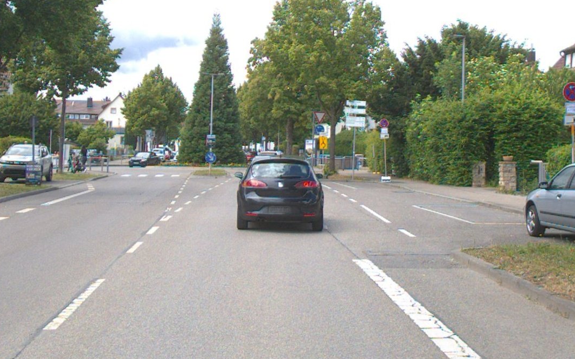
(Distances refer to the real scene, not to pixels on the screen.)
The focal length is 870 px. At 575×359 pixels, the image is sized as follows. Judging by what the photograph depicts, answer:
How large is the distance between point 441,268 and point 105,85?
37.1 m

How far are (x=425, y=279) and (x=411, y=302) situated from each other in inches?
71.4

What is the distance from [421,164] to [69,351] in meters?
35.4

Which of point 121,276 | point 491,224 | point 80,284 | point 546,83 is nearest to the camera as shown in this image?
point 80,284

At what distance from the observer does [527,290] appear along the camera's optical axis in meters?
9.66

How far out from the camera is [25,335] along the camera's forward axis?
728cm

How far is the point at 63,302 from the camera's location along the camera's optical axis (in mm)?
8803

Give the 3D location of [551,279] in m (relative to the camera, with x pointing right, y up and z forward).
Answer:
(2.97, -1.07, 9.96)

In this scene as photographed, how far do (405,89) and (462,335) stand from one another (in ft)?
130

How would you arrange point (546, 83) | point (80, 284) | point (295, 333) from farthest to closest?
point (546, 83)
point (80, 284)
point (295, 333)

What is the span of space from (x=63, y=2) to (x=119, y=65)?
56.9 ft

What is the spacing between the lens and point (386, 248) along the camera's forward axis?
14.2 meters

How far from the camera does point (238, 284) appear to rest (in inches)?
401

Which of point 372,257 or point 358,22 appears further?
point 358,22

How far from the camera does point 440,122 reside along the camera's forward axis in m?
37.8

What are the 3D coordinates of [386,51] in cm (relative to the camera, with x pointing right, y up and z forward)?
(518, 640, 4559)

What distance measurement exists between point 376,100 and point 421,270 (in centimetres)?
3598

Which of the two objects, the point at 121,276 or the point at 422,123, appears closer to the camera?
the point at 121,276

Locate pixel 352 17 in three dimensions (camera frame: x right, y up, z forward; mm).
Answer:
(3437, 8143, 45707)

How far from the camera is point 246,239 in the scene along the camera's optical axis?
15482mm

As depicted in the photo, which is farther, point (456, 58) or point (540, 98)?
point (456, 58)

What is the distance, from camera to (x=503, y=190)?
31.9 metres

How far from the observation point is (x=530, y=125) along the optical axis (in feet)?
116
